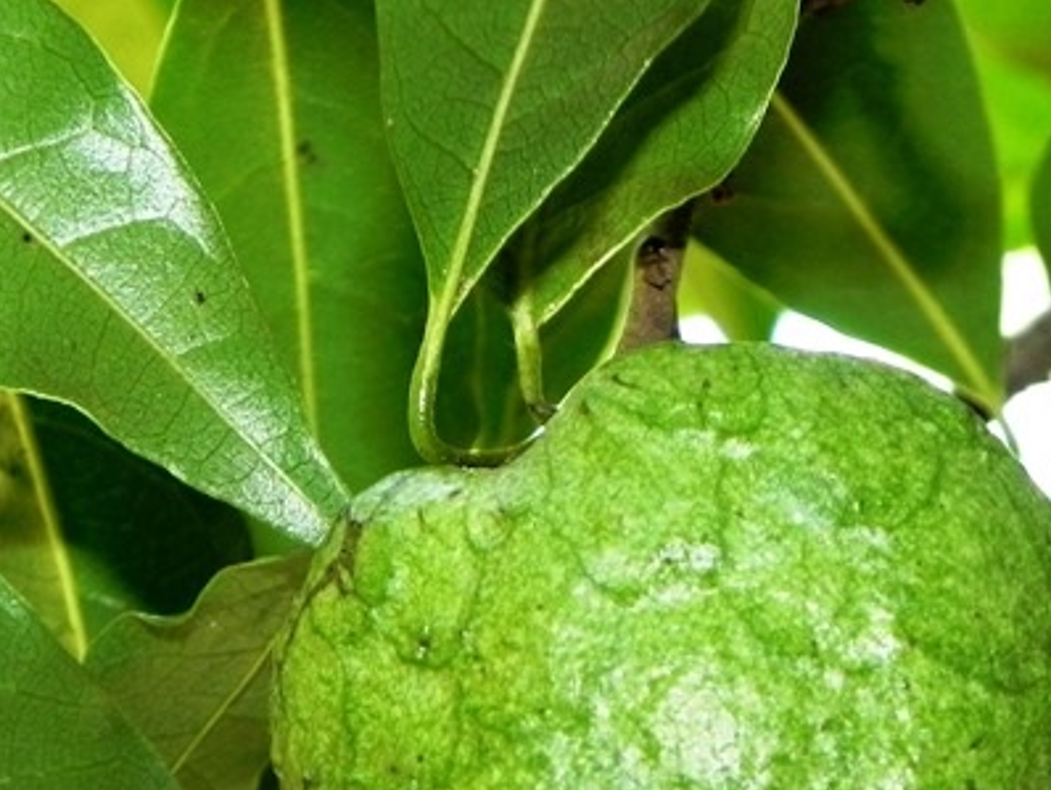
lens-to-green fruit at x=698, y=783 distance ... 0.299 metres
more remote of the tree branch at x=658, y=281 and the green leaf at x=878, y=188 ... the green leaf
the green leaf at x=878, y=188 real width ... 0.040 metres
